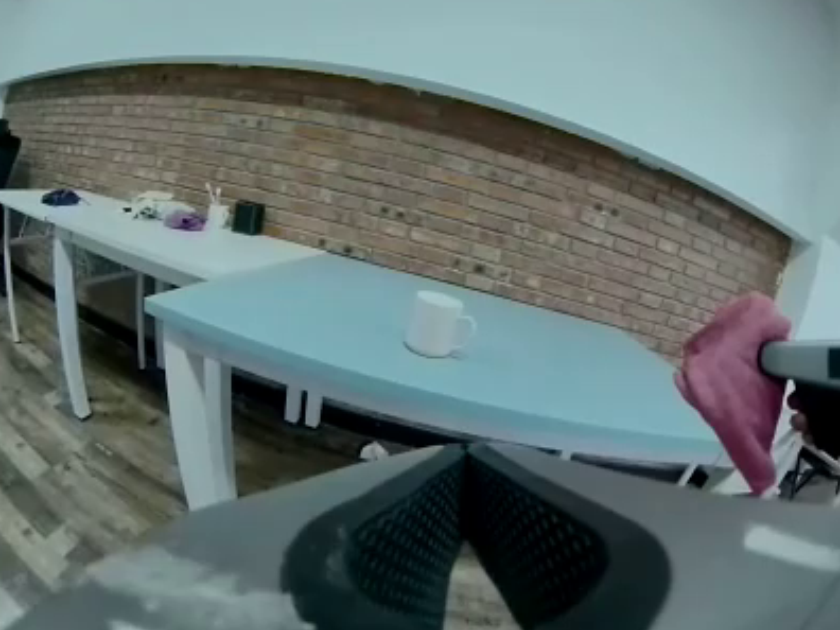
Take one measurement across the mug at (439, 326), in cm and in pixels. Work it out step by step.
Physical span: about 10.8 cm
Edges: (409, 318), (473, 336)
Span in pixels = sqrt((473 - 409)^2 + (336 - 318)^2) = 66 px
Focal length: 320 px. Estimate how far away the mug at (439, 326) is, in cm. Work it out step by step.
Distance from the camera = focal length * physical span / span in pixels = 320 * 10.8 / 66 = 52.4 cm
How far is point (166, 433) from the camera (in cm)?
101.0
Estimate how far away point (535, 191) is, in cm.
110.4
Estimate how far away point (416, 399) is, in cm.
40.5
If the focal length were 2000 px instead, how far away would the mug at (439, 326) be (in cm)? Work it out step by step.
Distance from the camera = focal length * physical span / span in pixels = 2000 * 10.8 / 66 = 327.3 cm
